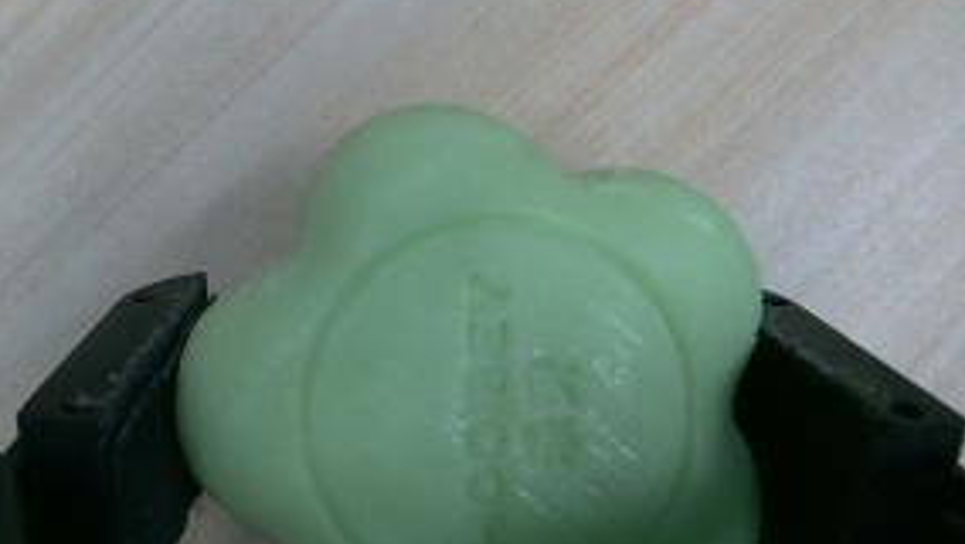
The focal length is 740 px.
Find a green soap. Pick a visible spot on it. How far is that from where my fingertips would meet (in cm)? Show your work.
Where the fingertips would meet: at (451, 321), depth ≈ 11.2 cm
Green soap: at (457, 385), depth ≈ 6.9 cm
Forward = object depth - fingertip depth = 6.9 - 11.2 = -4.3 cm
Right of the fingertips ≈ -0.3 cm
Down from the fingertips ≈ 0.4 cm
Distance = sqrt(forward^2 + right^2 + down^2) = sqrt((-4.3)^2 + (-0.3)^2 + 0.4^2) = 4.3 cm
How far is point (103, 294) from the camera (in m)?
0.114
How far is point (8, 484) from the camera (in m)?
0.063
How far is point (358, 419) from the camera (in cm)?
7.0
